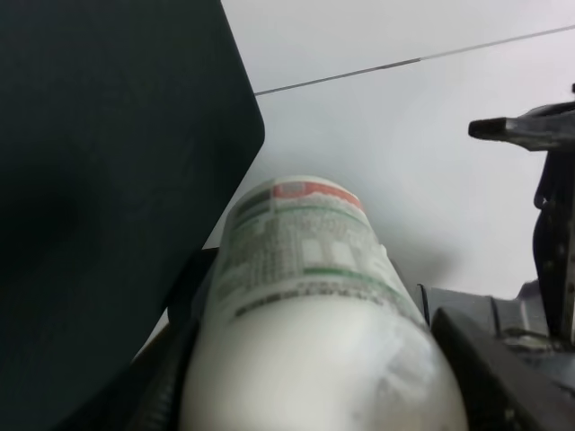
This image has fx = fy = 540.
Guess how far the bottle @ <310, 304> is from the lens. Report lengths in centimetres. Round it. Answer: Its depth is about 10 centimetres.
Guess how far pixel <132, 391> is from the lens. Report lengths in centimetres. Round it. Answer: Its depth is about 9 centimetres.
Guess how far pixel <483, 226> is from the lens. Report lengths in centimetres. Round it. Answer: Its depth is about 59 centimetres.
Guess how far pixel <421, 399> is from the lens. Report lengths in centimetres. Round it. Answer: Its depth is about 9 centimetres.
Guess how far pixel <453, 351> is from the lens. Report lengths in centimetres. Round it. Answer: Its depth is about 11 centimetres.
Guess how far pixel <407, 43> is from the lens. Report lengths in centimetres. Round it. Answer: Its depth is about 51 centimetres.
